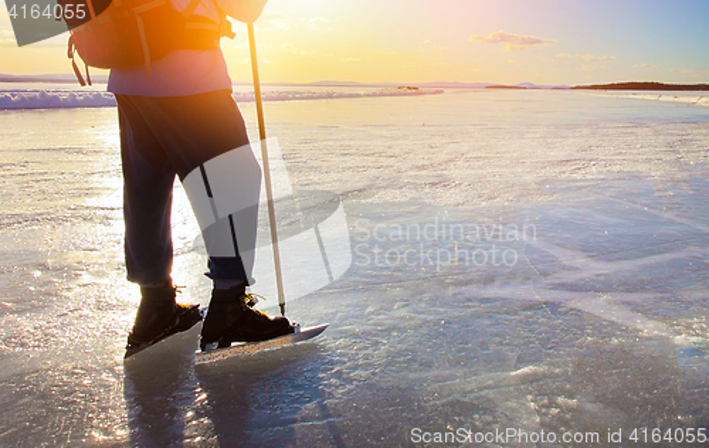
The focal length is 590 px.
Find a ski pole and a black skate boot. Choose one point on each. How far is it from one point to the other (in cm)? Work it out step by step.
Ski pole: pixel (267, 170), depth ≈ 202.5 cm
Black skate boot: pixel (238, 321), depth ≈ 184.5 cm
Offset across the image ≈ 48.9 cm
Depth offset = 202.5 - 184.5 = 18.0 cm
Distance = sqrt(offset across the image^2 + depth offset^2) = sqrt(48.9^2 + 18.0^2) = 52.1 cm
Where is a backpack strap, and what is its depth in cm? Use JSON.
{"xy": [75, 67], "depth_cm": 180.4}
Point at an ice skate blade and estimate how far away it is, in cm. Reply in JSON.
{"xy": [258, 345], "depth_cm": 185.2}
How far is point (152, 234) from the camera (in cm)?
185.7
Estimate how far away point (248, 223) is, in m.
1.80
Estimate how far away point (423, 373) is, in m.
1.71
